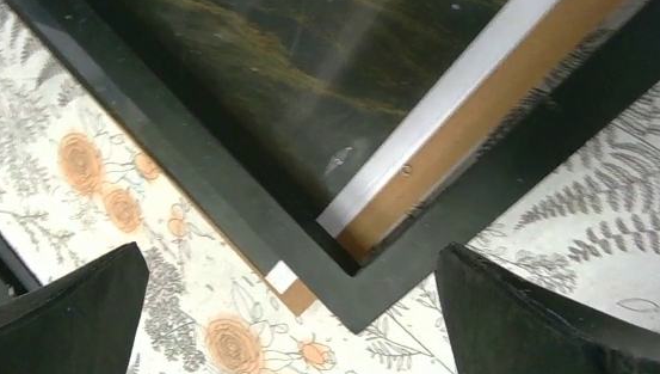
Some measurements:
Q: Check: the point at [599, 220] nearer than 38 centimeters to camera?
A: yes
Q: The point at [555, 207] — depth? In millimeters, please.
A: 203 millimeters
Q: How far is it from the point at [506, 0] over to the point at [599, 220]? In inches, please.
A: 3.4 inches
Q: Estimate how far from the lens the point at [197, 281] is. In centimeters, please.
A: 29.4 centimeters
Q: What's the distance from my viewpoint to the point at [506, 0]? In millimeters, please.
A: 186 millimeters
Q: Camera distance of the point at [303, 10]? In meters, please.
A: 0.218 meters
